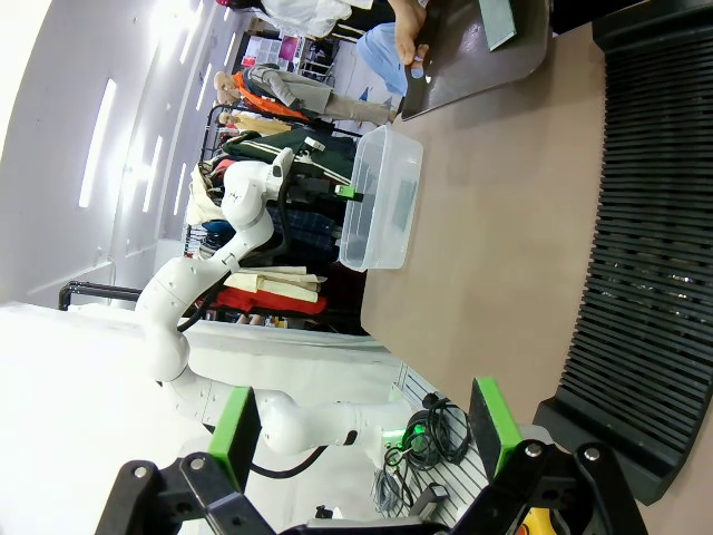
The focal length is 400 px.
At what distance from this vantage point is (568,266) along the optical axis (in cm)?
45.0

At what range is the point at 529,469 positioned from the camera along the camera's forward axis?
0.285ft

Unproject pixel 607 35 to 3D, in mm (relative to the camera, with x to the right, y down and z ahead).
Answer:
(282, -271, 333)

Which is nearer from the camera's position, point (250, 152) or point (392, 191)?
point (392, 191)

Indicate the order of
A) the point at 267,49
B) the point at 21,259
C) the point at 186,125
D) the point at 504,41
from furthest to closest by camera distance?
the point at 267,49, the point at 186,125, the point at 21,259, the point at 504,41

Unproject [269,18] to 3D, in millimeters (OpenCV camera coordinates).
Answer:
(-469, -1367, 1808)

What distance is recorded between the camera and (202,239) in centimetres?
182.4

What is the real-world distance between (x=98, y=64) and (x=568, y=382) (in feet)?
9.23

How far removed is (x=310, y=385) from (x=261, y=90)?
1924 mm

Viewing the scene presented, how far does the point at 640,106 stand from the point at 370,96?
3.13m

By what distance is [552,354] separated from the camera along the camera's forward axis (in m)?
0.46

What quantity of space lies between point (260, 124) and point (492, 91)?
1928 millimetres

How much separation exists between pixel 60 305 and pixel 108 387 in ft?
2.24

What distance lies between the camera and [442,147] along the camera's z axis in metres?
0.79

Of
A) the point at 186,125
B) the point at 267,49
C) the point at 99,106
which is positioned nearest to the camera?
the point at 99,106

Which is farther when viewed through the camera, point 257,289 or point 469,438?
point 257,289

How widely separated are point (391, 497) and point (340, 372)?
1.984 feet

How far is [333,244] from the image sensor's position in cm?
180.9

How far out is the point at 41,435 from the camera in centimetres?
101.6

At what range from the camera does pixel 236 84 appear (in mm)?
2400

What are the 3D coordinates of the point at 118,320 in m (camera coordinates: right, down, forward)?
(-0.881, 0.166, 1.305)

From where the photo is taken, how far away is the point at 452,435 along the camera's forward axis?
0.87m
